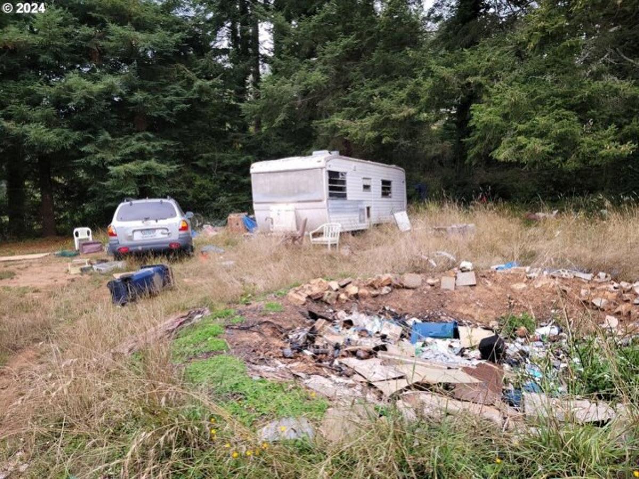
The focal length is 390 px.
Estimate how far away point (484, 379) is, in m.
2.72
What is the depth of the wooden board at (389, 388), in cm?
274.2
